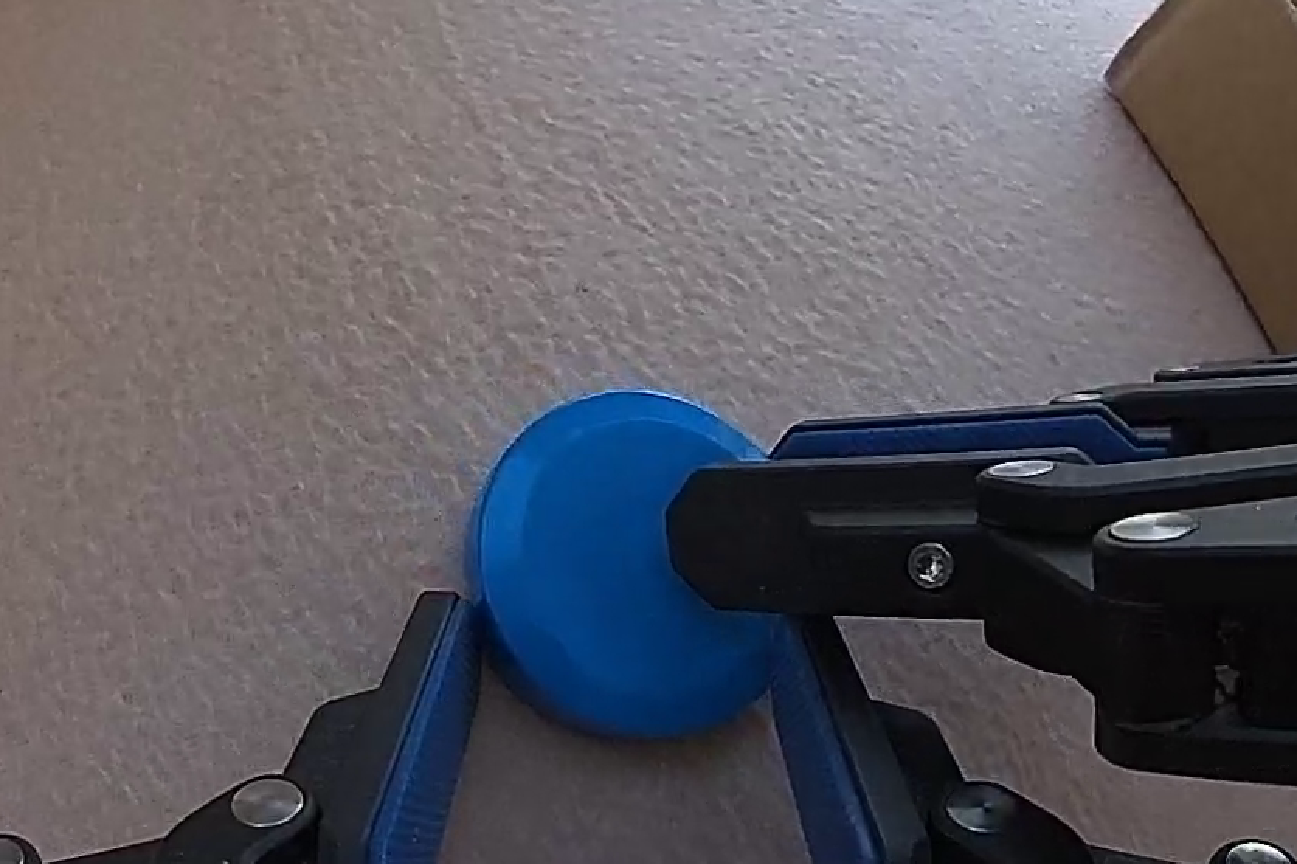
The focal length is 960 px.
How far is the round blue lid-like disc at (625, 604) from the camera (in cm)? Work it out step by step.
Physical size ~ 4.7 cm
Opposite edges: (602, 393), (641, 738)
Size in pixels = sqrt((641 - 602)**2 + (738 - 393)**2) = 347 px
Distance = focal length * physical size / size in pixels = 960 * 4.7 / 347 = 13.0 cm
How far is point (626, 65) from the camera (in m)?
0.19
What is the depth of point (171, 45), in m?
0.16
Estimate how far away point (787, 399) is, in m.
0.16
